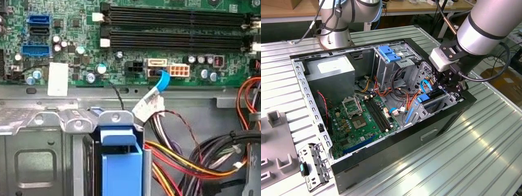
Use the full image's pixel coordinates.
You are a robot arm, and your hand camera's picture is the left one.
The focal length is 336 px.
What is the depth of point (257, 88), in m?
0.318
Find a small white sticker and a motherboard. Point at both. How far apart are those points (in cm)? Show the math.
Small white sticker: at (57, 79), depth ≈ 23.5 cm
Motherboard: at (130, 2), depth ≈ 29.5 cm
Difference across the image ≈ 9.3 cm
Depth difference = 29.5 − 23.5 = 6.0 cm
Total distance = √(difference across the image² + depth difference²) = √(9.3² + 6.0²) = 11.1 cm
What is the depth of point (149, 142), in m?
0.276
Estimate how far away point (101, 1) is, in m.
0.289
